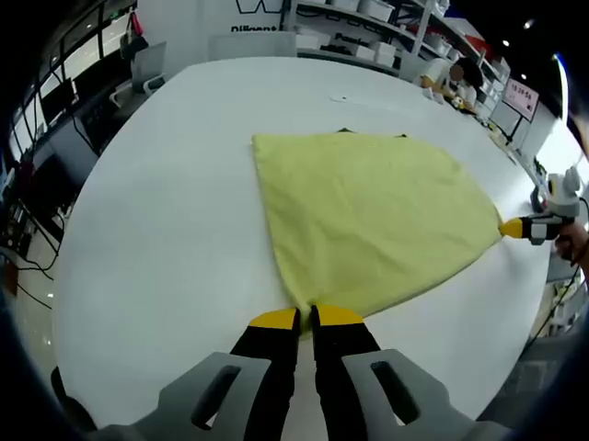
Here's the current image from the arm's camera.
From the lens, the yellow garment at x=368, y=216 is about 17 cm away.
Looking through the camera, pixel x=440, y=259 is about 15 cm away.
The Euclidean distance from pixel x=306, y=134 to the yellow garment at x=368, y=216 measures 14 cm.
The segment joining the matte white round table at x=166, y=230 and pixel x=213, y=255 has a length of 5 cm.
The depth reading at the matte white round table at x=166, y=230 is 14 cm.
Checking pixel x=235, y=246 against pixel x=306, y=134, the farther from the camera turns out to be pixel x=306, y=134.
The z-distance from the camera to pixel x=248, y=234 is 15 cm.
